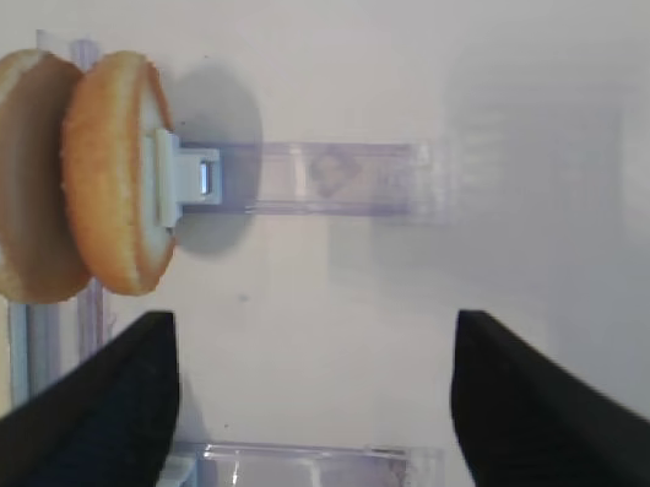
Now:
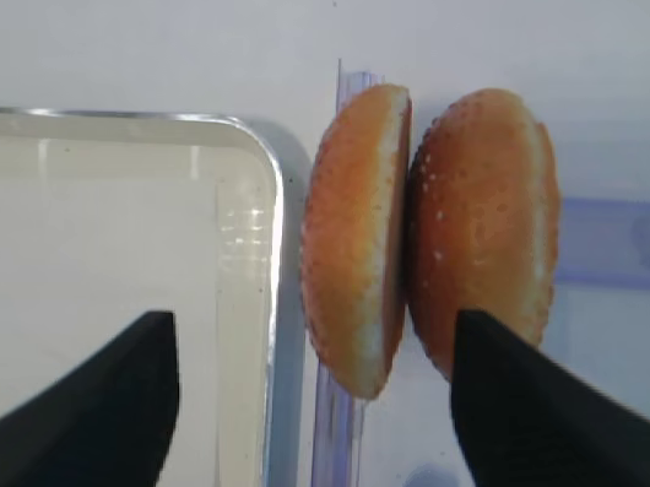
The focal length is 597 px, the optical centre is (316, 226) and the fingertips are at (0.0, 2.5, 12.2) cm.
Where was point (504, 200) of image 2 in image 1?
[91, 138]
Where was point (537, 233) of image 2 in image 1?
[119, 162]
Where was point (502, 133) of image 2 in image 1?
[98, 86]
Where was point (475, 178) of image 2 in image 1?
[77, 122]
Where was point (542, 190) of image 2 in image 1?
[122, 129]
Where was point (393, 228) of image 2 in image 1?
[3, 164]
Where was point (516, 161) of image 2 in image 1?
[103, 107]
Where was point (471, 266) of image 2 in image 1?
[76, 191]
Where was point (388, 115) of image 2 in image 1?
[5, 74]
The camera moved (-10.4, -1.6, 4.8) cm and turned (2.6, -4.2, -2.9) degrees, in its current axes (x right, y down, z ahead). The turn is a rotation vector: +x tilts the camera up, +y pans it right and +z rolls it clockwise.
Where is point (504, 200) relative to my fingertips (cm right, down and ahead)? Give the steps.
Same point in image 1: (91, 138)
Lens distortion: small
With the camera's turn undone = (91, 138) rotated by (-2.6, 4.2, 2.9) degrees = (145, 157)
Parallax in x = 145 - 504 = -359 px
Pixels from centre = 145 - 316 = -171 px
Depth = (focal length * move right - pixels from centre * move ahead) / parallax = (597 * (-10.4) - (-171) * 4.8) / (-359) = (-6208.8 - (-820.8)) / (-359) = -5388 / (-359) = 15.0 cm
Right of the camera = (x - centre x) * depth / focal length = (504 - 316) * 15.0 / 597 = 4.7 cm
Down from the camera = (y - centre y) * depth / focal length = (200 - 226) * 15.0 / 597 = -0.7 cm
From the fingertips = (right, down, depth) - fingertips = (4.7, -0.7, 15.0) - (0.0, 2.5, 12.2) = (4.7, -3.2, 2.8) cm
Is that point where the fingertips would close? no
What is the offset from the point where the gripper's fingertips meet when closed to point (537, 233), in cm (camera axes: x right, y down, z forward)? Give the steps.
Same point in image 1: (119, 162)
Lens distortion: small
With the camera's turn undone = (119, 162) rotated by (-2.6, 4.2, 2.9) degrees = (170, 182)
Parallax in x = 170 - 537 = -367 px
Pixels from centre = 170 - 316 = -146 px
Depth = (focal length * move right - pixels from centre * move ahead) / parallax = (597 * (-10.4) - (-146) * 4.8) / (-367) = (-6208.8 - (-700.8)) / (-367) = -5508 / (-367) = 15.0 cm
Right of the camera = (x - centre x) * depth / focal length = (537 - 316) * 15.0 / 597 = 5.6 cm
Down from the camera = (y - centre y) * depth / focal length = (233 - 226) * 15.0 / 597 = 0.2 cm
From the fingertips = (right, down, depth) - fingertips = (5.6, 0.2, 15.0) - (0.0, 2.5, 12.2) = (5.6, -2.3, 2.8) cm
Is that point where the fingertips would close? no
